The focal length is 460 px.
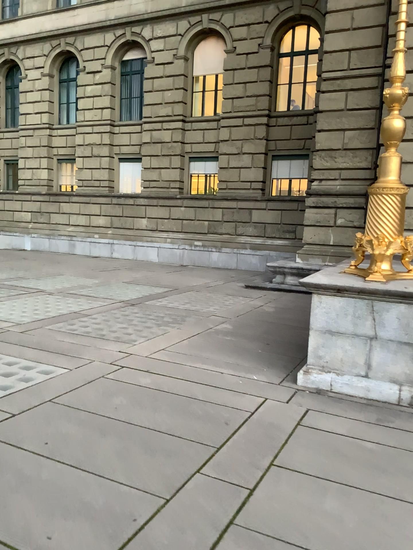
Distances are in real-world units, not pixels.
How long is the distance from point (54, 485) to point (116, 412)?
1113 millimetres

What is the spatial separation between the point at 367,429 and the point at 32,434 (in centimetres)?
271

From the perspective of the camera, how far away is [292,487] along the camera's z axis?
294cm

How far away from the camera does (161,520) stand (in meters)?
2.55

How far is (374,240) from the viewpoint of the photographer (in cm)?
481

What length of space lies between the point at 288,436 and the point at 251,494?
902 millimetres

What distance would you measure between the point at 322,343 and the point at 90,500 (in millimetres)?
2931

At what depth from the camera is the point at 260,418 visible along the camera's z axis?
13.0 ft

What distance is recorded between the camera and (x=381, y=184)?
4.82 m

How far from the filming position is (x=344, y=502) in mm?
2807

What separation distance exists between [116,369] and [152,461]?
1885 mm

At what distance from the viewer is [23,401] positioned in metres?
4.03

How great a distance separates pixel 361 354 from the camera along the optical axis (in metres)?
4.65

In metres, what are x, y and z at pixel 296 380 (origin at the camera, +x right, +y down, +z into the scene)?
(0.97, 1.18, 4.86)

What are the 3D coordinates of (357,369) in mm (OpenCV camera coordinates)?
(1554, 1034, 4688)

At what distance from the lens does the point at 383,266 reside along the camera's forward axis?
4.72m

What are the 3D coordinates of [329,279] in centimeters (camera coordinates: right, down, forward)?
(129, 11, 477)
